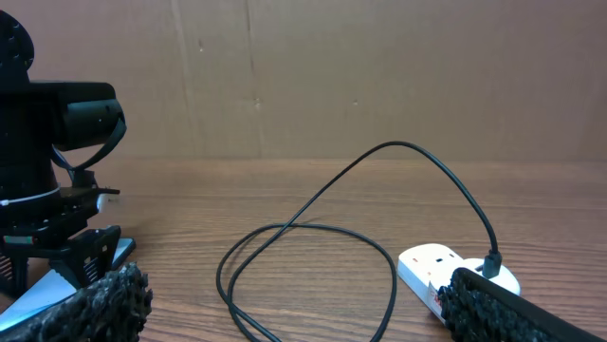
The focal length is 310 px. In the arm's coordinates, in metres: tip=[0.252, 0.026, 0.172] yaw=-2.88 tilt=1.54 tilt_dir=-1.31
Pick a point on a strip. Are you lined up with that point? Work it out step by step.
Strip: at (441, 266)
Going straight down, the gripper lands: below the image
Gap right in the image ≈ 0.136 m
Gap up in the image ≈ 0.167 m
Image right, in the arm's axes = (cos(yaw), sin(yaw)) = (cos(-2.88), sin(-2.88)) = (-0.966, -0.259)
Image up, in the arm's axes = (-sin(yaw), cos(yaw)) = (0.259, -0.966)
Move = gap right × image right + gap up × image up = 0.136 × (-0.966, -0.259) + 0.167 × (0.259, -0.966) = (-0.088, -0.197) m
Target = tip + move = (0.252, 0.026) + (-0.088, -0.197) = (0.164, -0.171) m
Length of the move = √((-0.088)² + (-0.197)²) = 0.216 m
Lined up (within 0.02 m)? 0.216 ≥ 0.02, so no
